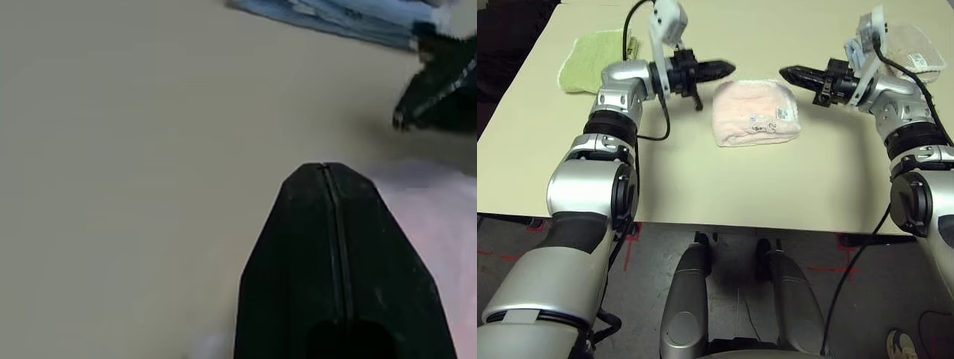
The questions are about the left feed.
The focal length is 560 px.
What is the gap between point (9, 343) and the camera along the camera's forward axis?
0.722 feet

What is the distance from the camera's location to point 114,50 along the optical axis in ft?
1.276

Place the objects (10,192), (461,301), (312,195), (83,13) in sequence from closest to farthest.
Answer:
1. (312,195)
2. (461,301)
3. (10,192)
4. (83,13)

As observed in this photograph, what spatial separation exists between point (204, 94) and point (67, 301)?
163 millimetres

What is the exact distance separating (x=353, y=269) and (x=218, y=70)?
11.97 inches

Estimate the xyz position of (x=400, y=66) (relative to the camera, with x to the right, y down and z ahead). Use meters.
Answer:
(0.117, -0.081, 0.394)

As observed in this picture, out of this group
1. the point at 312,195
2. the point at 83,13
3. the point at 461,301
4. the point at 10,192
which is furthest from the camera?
the point at 83,13

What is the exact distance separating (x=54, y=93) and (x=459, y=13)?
0.341m

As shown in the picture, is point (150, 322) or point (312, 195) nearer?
point (312, 195)

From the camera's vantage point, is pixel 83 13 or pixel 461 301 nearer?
pixel 461 301

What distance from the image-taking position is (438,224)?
21.3 cm

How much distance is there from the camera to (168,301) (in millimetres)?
236

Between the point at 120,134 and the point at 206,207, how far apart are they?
0.075 m

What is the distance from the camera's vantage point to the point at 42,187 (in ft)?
0.929

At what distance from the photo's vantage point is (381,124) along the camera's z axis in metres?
0.337

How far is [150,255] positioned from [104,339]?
0.043m

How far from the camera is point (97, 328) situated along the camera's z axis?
22.6 centimetres

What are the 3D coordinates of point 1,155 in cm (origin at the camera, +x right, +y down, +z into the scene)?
(-12.4, -1.2, 29.9)

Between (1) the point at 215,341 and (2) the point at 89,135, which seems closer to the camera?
(1) the point at 215,341

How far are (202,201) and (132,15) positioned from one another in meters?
0.216

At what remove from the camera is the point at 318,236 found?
91mm

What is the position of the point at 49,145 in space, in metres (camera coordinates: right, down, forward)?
(-0.101, -0.018, 0.307)

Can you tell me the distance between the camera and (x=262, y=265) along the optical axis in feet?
0.294
